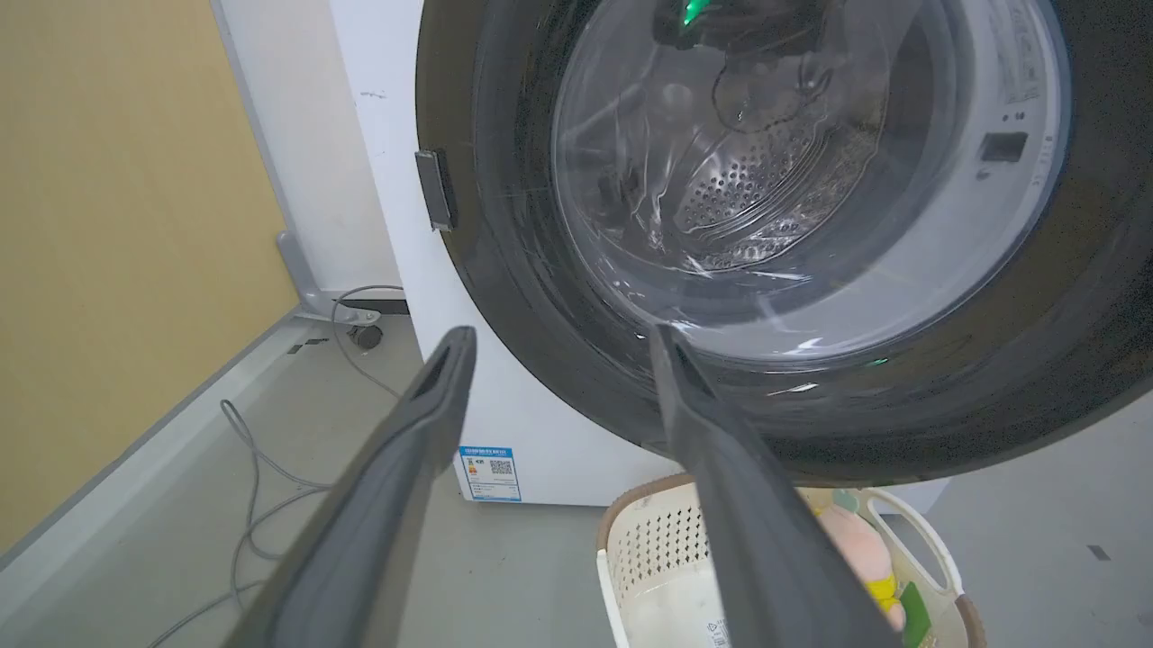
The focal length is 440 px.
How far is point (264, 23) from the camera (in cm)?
77.9
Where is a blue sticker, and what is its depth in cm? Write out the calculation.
Location: (486, 462)
Opposite edges: (465, 474), (516, 474)
Apparent span = 516 − 465 = 51 px
Physical span ≈ 6.8 cm
Distance = focal length × physical span ÷ apparent span = 440 × 6.8 ÷ 51 = 58.7 cm
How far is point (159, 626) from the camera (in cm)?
51.1
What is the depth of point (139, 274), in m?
0.671
